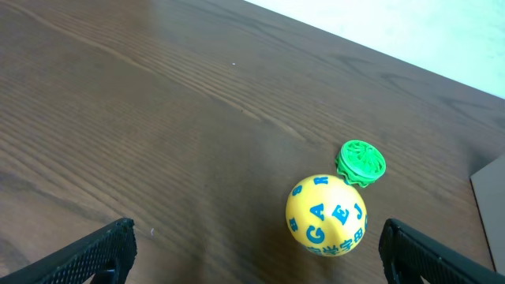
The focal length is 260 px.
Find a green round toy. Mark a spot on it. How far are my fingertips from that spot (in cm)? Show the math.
Where the fingertips would meet: pixel (252, 233), depth ≈ 9.5 cm
Green round toy: pixel (360, 161), depth ≈ 27.9 cm
Ahead = object depth - fingertip depth = 27.9 - 9.5 = 18.4 cm
Right of the fingertips ≈ 11.6 cm
Down from the fingertips ≈ -1.3 cm
Distance = √(ahead² + right² + down²) = √(18.4² + 11.6² + (-1.3)²) = 21.8 cm
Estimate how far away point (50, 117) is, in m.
0.265
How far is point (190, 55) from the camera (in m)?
0.392
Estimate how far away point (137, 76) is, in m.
0.335
